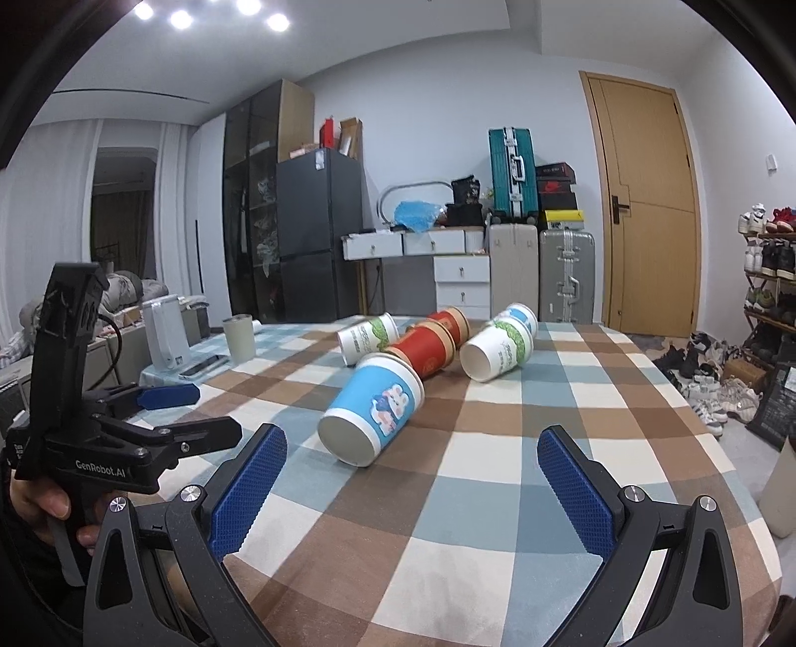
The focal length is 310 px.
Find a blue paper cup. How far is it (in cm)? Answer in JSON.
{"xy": [366, 416], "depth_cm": 22.3}
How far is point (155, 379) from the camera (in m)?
0.668
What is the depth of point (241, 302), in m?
2.641
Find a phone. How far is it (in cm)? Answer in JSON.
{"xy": [211, 360], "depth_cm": 78.9}
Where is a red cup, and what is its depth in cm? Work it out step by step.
Position in the image: (427, 347)
Endpoints: (408, 331), (439, 370)
Size in pixels = √((439 − 408)² + (370 − 331)²) = 50 px
True size ≈ 6.4 cm
Depth = focal length × true size / size in pixels = 310 × 6.4 / 50 = 39.7 cm
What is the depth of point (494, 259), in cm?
174.9
